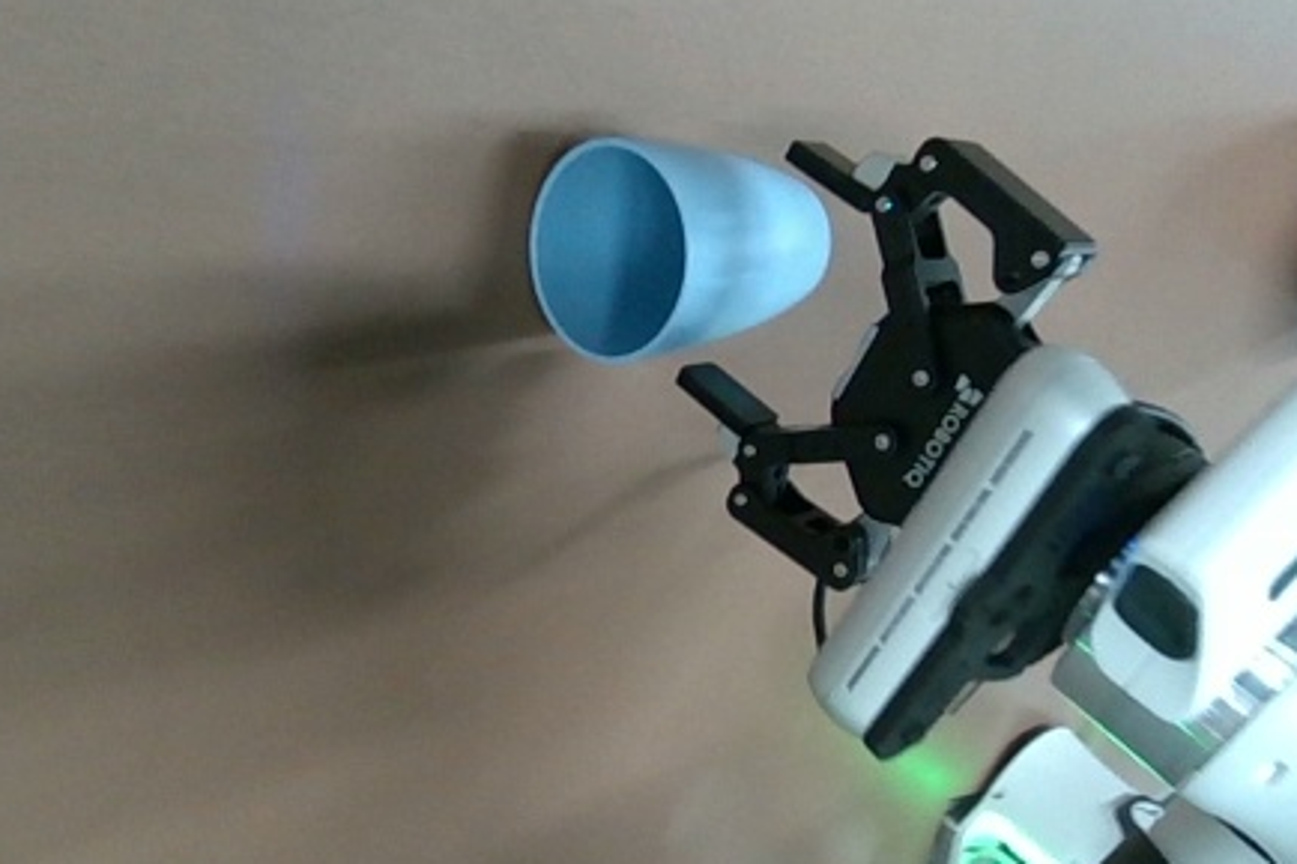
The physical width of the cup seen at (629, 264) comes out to 7 centimetres.
